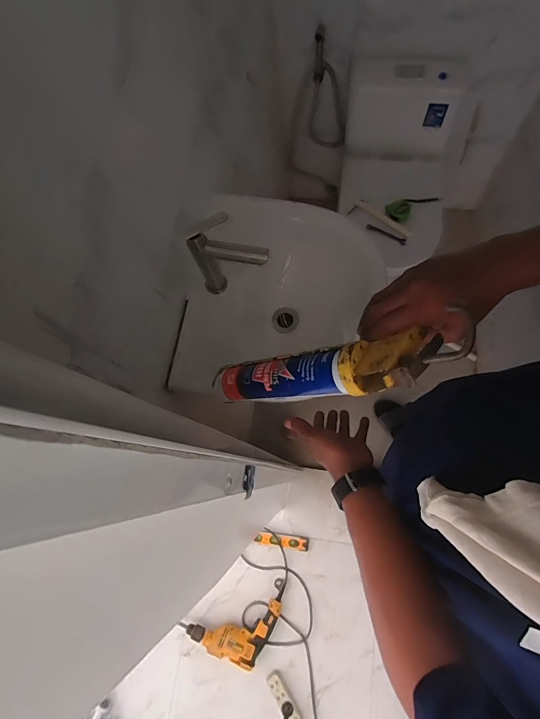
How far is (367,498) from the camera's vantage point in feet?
1.537

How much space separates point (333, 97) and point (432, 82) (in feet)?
1.329

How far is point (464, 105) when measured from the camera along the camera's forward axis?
1.129 metres

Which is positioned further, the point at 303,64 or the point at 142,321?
the point at 303,64

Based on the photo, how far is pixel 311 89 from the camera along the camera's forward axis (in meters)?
1.350

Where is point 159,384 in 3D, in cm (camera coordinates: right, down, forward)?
(-18.8, 4.1, 66.3)

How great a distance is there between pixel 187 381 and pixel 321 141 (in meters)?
1.385

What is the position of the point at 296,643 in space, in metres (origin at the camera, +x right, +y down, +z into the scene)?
(0.095, 0.945, 1.299)

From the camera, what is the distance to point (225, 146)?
1.181 meters

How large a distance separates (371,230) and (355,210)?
10.3 centimetres

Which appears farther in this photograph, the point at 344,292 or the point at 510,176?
the point at 510,176

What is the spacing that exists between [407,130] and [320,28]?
1.376ft

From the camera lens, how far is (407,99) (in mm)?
1145

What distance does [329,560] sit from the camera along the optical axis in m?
1.334

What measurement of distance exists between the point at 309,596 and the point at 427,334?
1.280 meters

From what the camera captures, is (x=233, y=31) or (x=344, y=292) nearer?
(x=344, y=292)

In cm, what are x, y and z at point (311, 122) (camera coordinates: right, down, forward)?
(17.1, -98.1, 148.9)

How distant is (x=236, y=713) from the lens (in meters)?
1.304

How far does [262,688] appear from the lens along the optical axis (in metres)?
1.348

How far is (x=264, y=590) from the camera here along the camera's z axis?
1.358m

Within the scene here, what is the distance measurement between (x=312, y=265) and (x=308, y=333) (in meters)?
0.153

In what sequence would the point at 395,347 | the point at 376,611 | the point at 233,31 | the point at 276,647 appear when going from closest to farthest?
the point at 395,347
the point at 376,611
the point at 233,31
the point at 276,647

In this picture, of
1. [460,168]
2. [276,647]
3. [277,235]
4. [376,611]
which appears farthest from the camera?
[460,168]
